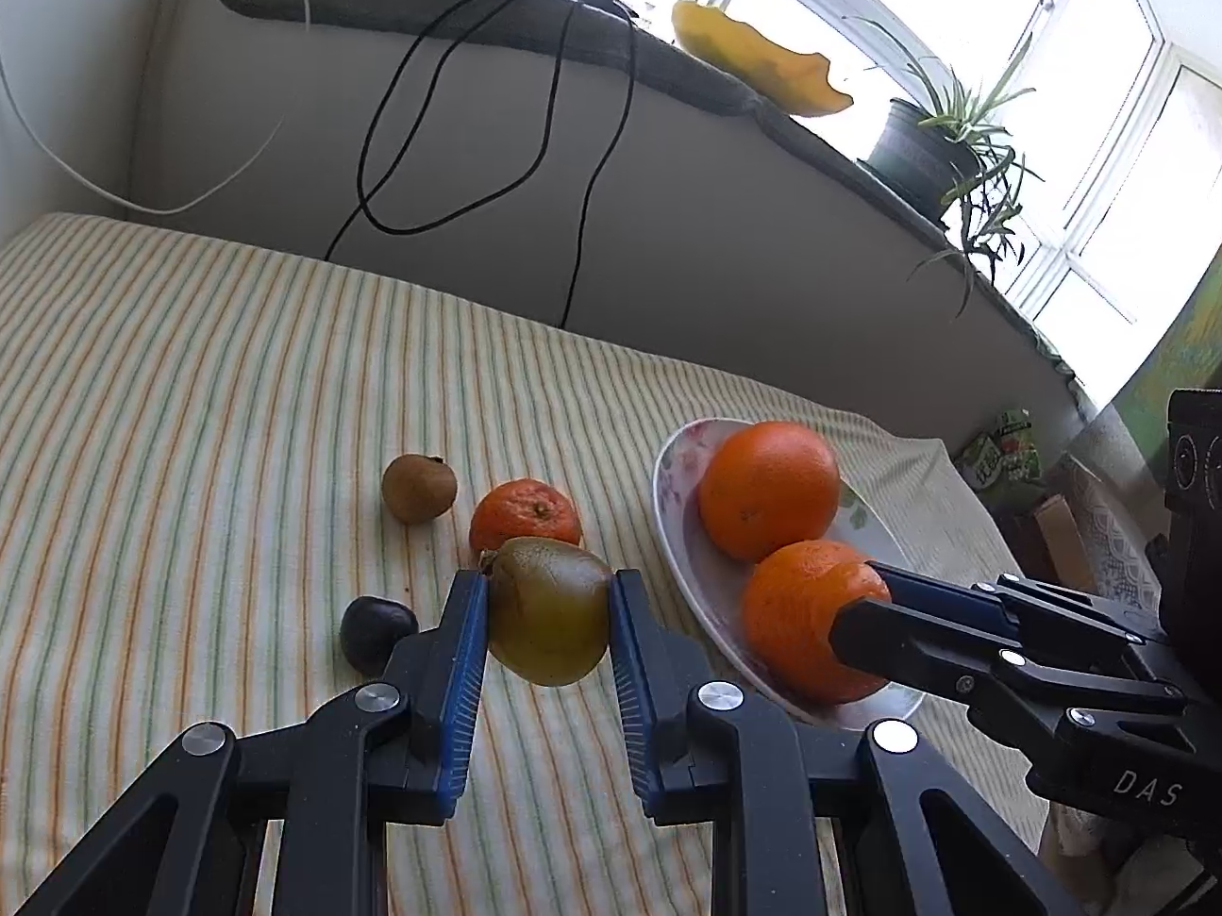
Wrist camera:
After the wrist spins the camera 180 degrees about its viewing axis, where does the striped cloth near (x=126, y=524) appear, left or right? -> right
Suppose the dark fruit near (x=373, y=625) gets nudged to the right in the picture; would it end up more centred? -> yes
